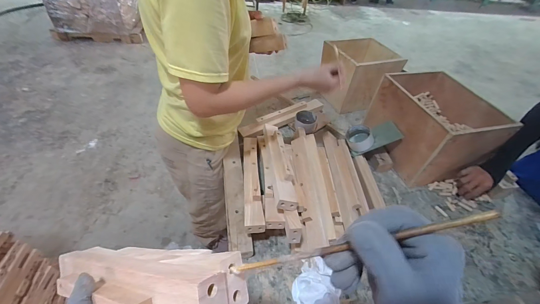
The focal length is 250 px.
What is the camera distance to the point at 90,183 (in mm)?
1665

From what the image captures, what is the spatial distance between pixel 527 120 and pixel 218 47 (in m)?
0.96

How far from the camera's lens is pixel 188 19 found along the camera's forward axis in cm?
43.9

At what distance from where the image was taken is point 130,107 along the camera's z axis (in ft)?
7.14

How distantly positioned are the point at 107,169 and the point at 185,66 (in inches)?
63.93

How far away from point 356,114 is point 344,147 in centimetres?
33.2

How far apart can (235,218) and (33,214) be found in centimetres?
161.4

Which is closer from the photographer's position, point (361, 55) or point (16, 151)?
point (361, 55)

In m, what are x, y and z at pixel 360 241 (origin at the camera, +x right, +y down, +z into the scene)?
(0.058, 0.057, 0.157)

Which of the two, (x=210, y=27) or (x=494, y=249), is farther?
(x=494, y=249)

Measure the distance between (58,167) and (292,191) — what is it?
1.94 meters

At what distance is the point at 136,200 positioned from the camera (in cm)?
158.6

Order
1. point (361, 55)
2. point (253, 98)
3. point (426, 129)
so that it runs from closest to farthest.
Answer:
1. point (253, 98)
2. point (426, 129)
3. point (361, 55)

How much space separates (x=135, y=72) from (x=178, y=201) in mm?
1617

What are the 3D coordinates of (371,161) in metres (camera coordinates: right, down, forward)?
(0.359, 0.032, 0.870)

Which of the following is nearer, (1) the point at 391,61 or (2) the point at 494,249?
(2) the point at 494,249

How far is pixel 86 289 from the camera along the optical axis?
0.873ft

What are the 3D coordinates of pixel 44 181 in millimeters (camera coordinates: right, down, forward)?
(-1528, 196, 1666)

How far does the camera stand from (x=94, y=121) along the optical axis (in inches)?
82.93

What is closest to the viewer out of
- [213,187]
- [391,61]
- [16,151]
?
[213,187]

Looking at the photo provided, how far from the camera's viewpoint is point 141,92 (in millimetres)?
2215

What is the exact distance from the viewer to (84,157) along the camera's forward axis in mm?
1821

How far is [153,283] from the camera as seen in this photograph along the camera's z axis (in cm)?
23.2
